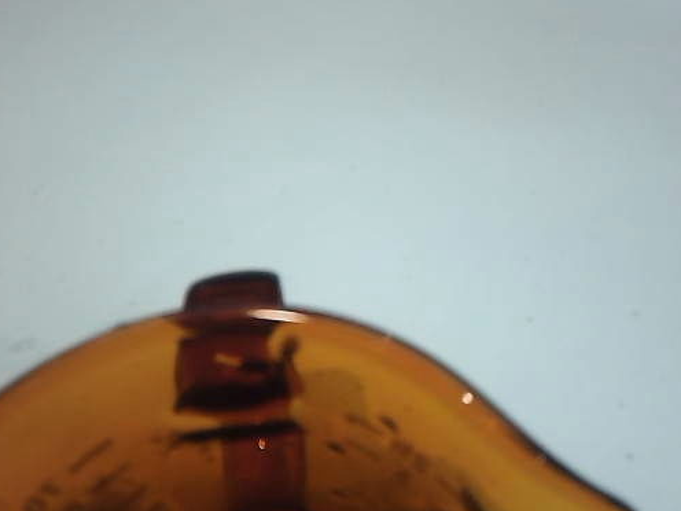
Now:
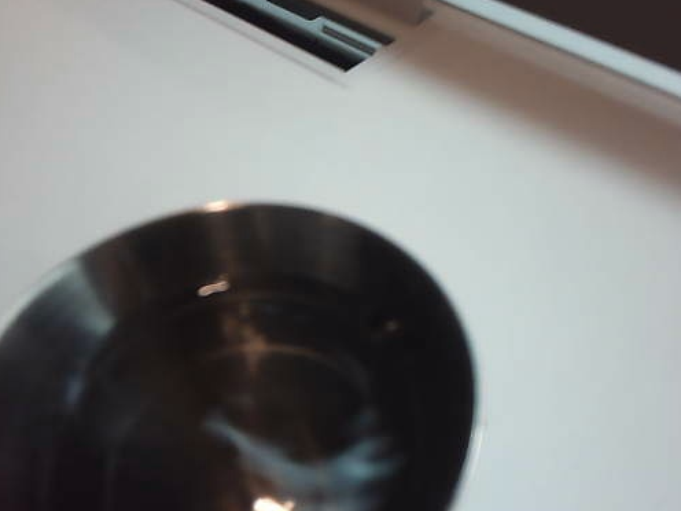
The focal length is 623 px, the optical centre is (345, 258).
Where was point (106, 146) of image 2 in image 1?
out of view
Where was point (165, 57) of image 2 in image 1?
out of view
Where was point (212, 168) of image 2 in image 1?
out of view
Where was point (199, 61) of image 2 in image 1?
out of view
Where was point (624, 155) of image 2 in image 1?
out of view
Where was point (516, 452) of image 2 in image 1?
out of view
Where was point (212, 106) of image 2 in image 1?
out of view
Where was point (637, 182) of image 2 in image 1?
out of view
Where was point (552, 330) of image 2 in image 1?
out of view
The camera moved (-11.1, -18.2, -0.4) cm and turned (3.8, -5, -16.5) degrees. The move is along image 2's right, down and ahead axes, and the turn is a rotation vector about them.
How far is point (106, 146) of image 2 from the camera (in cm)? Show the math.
Same point in image 1: out of view, so can't triangulate
Estimated depth ≈ 36.1 cm
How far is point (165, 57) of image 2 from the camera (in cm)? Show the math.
Same point in image 1: out of view, so can't triangulate
Estimated depth ≈ 42.9 cm
